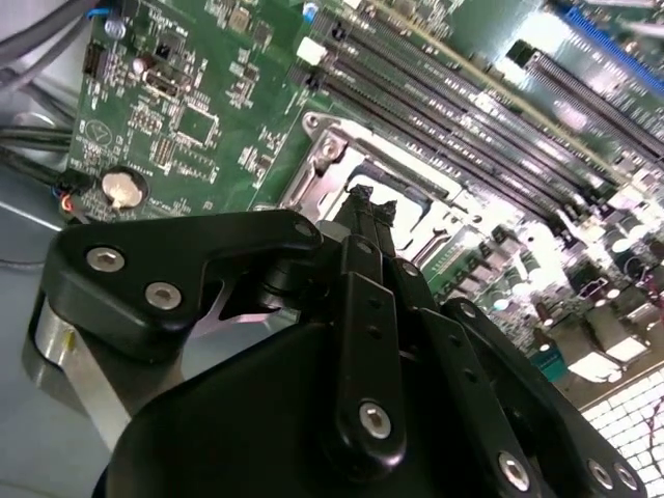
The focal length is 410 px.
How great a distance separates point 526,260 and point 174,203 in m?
0.19

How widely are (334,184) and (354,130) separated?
2.6 cm

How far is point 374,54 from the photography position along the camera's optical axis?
6.33 inches

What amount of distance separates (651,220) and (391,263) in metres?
0.16

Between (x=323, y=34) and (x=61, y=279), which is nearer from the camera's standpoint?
(x=61, y=279)

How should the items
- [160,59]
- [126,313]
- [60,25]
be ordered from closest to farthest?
[126,313] < [60,25] < [160,59]

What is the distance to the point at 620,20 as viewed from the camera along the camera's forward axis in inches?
4.97

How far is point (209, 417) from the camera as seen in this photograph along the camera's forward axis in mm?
59

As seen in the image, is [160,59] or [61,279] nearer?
[61,279]

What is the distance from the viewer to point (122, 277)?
7.1 centimetres

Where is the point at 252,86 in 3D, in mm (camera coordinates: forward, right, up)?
(176, -33, 69)

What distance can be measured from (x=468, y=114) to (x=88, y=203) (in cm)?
19.5

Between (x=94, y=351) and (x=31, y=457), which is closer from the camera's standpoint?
(x=94, y=351)

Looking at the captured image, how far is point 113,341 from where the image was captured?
69 mm

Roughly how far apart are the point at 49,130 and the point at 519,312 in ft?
0.90

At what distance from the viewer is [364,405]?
0.210ft

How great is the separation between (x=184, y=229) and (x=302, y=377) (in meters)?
0.04

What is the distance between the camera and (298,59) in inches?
6.11

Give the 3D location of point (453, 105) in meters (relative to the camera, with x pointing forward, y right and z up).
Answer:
(0.171, 0.051, 0.059)

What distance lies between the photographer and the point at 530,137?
0.581 ft

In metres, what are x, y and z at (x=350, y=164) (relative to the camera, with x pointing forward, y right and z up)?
(0.186, 0.009, 0.037)

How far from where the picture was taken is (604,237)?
20.6 centimetres

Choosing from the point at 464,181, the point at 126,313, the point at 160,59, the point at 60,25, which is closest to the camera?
the point at 126,313
